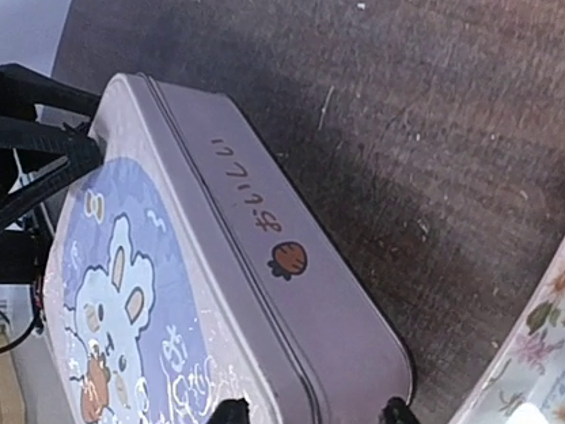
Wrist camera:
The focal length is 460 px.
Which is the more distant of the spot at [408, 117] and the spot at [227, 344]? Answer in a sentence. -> Of the spot at [408, 117] and the spot at [227, 344], the more remote from the camera is the spot at [408, 117].
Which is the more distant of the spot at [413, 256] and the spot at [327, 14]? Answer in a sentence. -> Of the spot at [413, 256] and the spot at [327, 14], the more remote from the camera is the spot at [327, 14].
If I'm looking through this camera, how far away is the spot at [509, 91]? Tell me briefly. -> The scene depth at the spot at [509, 91] is 12.4 centimetres.
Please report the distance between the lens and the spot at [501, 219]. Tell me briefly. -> The spot at [501, 219] sits 12.6 centimetres from the camera.
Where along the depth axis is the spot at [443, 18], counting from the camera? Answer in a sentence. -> Relative to the camera, the spot at [443, 18] sits at a depth of 14.0 centimetres.
